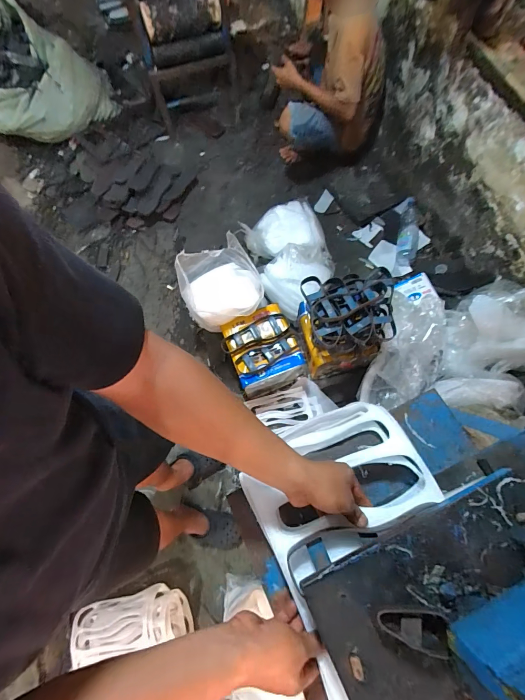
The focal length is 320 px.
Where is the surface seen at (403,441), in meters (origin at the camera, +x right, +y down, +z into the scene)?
(0.219, 0.142, 0.498)

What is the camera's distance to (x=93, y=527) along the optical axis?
0.319 m

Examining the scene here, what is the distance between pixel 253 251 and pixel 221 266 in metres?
0.389

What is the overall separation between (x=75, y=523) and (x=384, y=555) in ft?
1.089

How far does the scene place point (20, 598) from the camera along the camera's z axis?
23.9 cm

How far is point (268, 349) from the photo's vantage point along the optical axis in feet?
3.717

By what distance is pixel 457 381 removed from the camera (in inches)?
41.20

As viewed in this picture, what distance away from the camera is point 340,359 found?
1109 millimetres

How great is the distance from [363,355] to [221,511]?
77.3cm

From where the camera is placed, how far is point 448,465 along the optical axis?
51.3cm

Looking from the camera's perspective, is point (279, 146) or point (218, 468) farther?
point (279, 146)

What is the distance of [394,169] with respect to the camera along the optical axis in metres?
1.506

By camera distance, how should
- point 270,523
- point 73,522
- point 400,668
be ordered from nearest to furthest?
point 73,522, point 400,668, point 270,523

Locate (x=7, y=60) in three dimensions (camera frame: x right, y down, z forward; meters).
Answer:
(-1.361, -1.546, 1.712)

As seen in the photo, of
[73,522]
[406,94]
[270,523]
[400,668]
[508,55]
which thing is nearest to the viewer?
[73,522]

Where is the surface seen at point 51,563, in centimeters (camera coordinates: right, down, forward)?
(-17.6, 17.8, 26.8)

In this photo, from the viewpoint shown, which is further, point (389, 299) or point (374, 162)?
point (374, 162)

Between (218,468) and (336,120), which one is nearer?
(218,468)

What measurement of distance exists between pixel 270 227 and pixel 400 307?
27.49 inches

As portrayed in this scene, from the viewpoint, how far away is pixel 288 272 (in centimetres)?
135.8

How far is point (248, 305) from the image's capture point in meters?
1.069

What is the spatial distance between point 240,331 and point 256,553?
763mm

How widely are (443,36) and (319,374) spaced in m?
1.213
